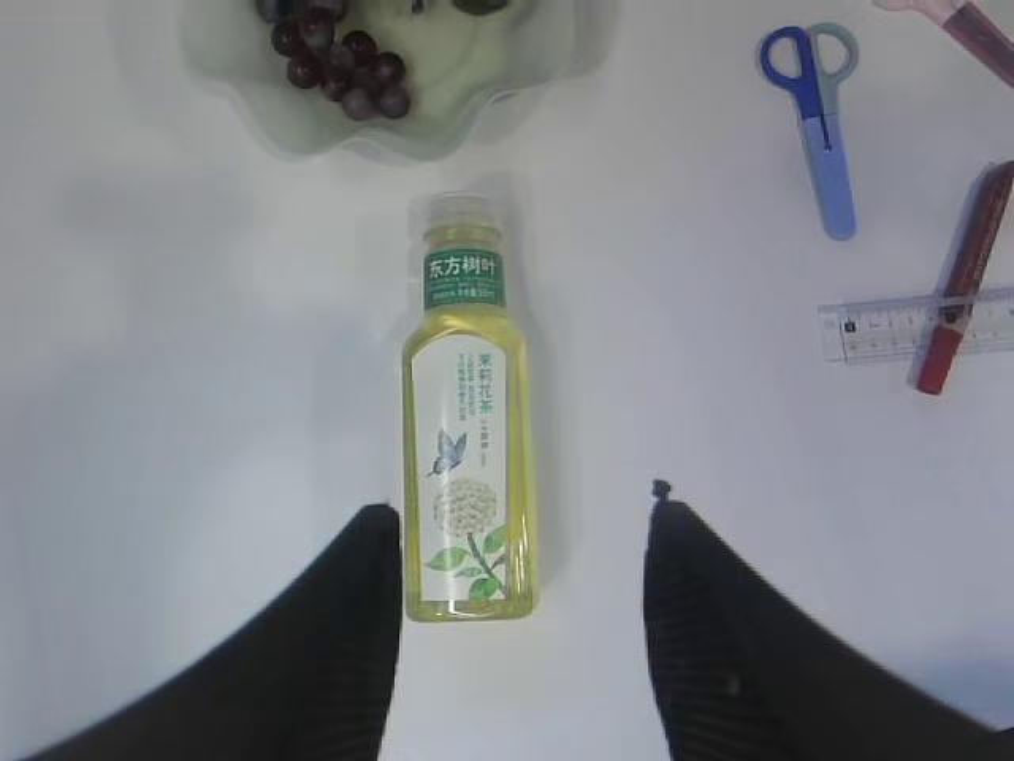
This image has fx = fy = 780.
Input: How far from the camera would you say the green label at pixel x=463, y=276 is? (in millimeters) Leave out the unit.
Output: 380
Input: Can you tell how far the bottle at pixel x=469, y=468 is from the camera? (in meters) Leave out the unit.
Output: 0.353
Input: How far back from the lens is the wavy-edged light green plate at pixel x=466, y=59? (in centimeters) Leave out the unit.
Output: 45.0
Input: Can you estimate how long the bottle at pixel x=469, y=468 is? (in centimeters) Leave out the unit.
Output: 20.3
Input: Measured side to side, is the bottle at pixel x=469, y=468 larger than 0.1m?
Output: no
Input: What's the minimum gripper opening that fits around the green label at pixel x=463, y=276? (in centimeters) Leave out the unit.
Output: 2.6
